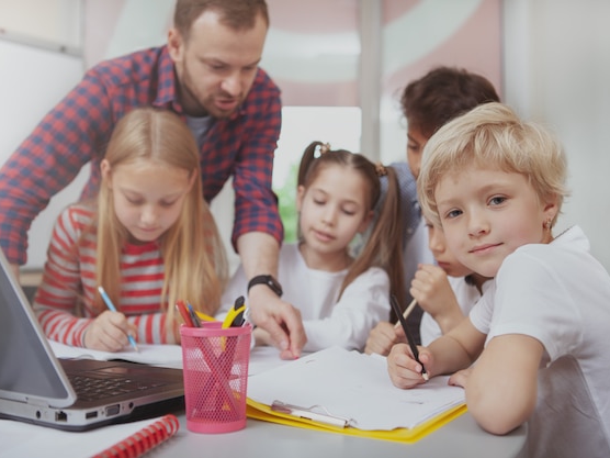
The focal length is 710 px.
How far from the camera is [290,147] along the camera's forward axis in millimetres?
2015

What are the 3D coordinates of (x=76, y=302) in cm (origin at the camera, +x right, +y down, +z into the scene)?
(-58, 19, 179)

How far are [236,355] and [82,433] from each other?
0.58 ft

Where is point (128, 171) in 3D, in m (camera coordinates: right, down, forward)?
(-0.44, -0.14, 1.79)

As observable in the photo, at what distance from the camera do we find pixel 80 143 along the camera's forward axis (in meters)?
1.85

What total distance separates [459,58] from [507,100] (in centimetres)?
26

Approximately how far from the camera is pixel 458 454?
2.29 ft

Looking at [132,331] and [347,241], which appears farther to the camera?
[347,241]

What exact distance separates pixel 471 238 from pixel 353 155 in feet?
2.92

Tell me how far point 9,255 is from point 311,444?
126 cm

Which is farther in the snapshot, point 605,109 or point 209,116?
point 605,109

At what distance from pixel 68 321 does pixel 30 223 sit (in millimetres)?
318

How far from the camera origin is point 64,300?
5.79 ft

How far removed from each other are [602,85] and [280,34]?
110cm

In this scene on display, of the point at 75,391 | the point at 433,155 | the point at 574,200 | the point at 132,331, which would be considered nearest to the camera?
the point at 75,391

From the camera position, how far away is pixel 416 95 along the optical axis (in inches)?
71.8

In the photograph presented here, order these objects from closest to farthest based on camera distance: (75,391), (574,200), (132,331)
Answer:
(75,391) → (132,331) → (574,200)

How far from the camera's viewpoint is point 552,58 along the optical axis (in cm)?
234

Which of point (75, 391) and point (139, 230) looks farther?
point (139, 230)

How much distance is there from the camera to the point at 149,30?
6.40 feet

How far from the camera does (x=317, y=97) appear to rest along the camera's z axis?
2090 millimetres

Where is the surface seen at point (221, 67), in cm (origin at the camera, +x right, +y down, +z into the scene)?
(-22, -42, 185)

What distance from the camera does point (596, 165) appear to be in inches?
91.7
